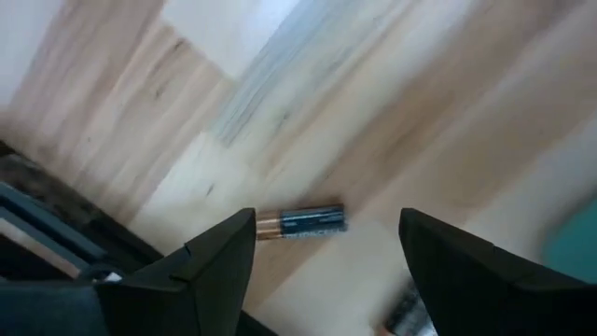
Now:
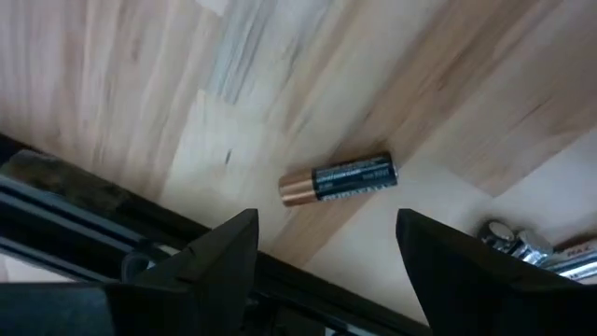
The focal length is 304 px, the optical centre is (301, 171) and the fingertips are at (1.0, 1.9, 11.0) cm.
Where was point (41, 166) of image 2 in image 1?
[25, 172]
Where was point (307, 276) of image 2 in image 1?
[256, 322]
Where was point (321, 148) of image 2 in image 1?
[291, 194]
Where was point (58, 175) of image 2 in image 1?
[39, 183]
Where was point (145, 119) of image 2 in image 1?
[146, 146]
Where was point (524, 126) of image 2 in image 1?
[443, 198]
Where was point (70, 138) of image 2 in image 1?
[66, 151]
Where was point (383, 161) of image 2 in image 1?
[338, 210]
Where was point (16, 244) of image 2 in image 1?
out of view
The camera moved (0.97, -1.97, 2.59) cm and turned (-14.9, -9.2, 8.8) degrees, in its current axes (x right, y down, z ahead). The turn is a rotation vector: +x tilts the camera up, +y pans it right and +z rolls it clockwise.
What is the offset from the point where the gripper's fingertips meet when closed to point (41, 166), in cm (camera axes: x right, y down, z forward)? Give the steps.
Match in image 1: (25, 172)
Lens distortion: small
With the camera's turn undone = (25, 172) rotated by (14.9, 9.2, -8.8) degrees = (97, 131)
Shift in x = 97 - 41 = 56 px
Pixels from centre = 97 - 301 = -204 px
Depth = (focal length * move right - pixels from centre * move ahead) / shift = (304 * 0.97 - (-204) * 2.59) / 56 = (294.88 - (-528.36)) / 56 = 823.24 / 56 = 14.7 cm
Right of the camera ≈ -12.8 cm
Down from the camera ≈ -0.2 cm
Offset = (right, down, depth) - fingertips = (-12.8, -0.2, 14.7) - (1.0, 1.9, 11.0) = (-13.8, -2.1, 3.7) cm
Between the fingers? no
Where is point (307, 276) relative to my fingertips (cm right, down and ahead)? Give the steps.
Match in image 1: (256, 322)
Lens distortion: small
With the camera's turn undone = (256, 322) rotated by (14.9, 9.2, -8.8) degrees = (323, 234)
Shift in y = 234 - 276 = -42 px
Pixels from centre = 234 - 171 = 63 px
Depth = (focal length * move down - pixels from centre * move ahead) / shift = (304 * (-1.97) - 63 * 2.59) / (-42) = (-598.88 - 163.17) / (-42) = -762.05 / (-42) = 18.1 cm
Right of the camera = (x - centre x) * depth / focal length = (307 - 301) * 18.1 / 304 = 0.4 cm
Down from the camera = (y - centre y) * depth / focal length = (276 - 171) * 18.1 / 304 = 6.3 cm
Offset = (right, down, depth) - fingertips = (0.4, 6.3, 18.1) - (1.0, 1.9, 11.0) = (-0.6, 4.4, 7.1) cm
Between the fingers? no
